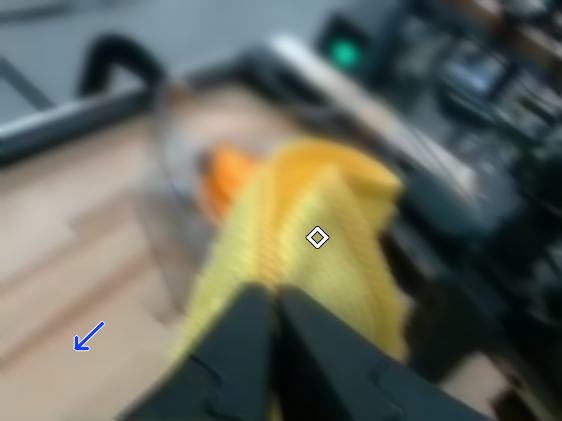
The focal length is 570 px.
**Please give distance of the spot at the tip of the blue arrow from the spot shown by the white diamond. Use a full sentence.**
The distance from the spot at the tip of the blue arrow to the spot shown by the white diamond is 27.5 cm.

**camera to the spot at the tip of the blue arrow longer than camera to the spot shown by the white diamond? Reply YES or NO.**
YES.

